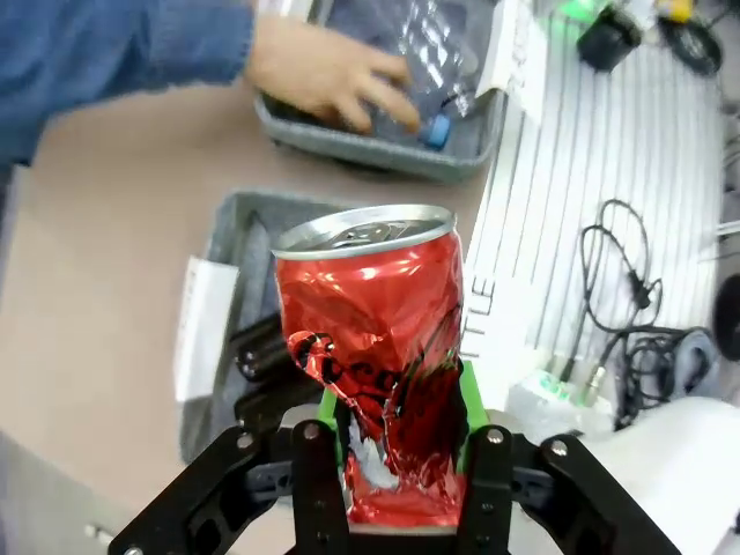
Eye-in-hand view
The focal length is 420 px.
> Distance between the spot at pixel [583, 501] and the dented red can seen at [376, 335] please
About 68 mm
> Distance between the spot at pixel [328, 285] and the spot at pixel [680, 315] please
About 722 mm
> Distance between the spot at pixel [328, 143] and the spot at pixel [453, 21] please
About 250 mm
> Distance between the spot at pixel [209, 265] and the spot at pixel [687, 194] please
About 756 mm
